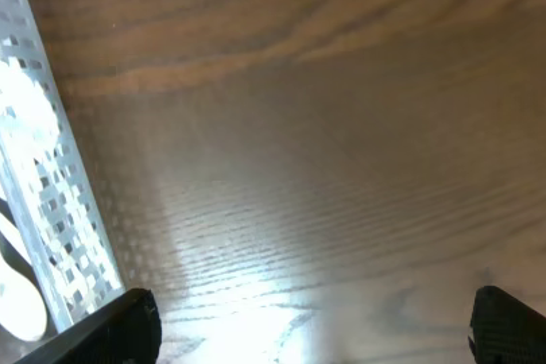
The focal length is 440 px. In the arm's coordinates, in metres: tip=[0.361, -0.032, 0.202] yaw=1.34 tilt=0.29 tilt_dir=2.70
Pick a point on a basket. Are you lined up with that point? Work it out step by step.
Basket: pixel (8, 97)
Spot straight below the gripper: (289, 168)
Error right in the picture: about -0.150 m
Error up in the picture: about 0.048 m
Picture right, in the arm's axes = (cos(yaw), sin(yaw)) = (cos(1.34), sin(1.34)) = (0.229, 0.973)
Picture up, in the arm's axes = (-sin(yaw), cos(yaw)) = (-0.973, 0.229)
Move = error right * picture right + error up * picture up = -0.150 * (0.229, 0.973) + 0.048 * (-0.973, 0.229) = (-0.081, -0.135) m
New position = tip + move = (0.361, -0.032) + (-0.081, -0.135) = (0.280, -0.167) m
Distance to move = sqrt((-0.081)^2 + (-0.135)^2) = 0.157 m
Lined up (within 0.02 m)? 0.157 >= 0.02, so no
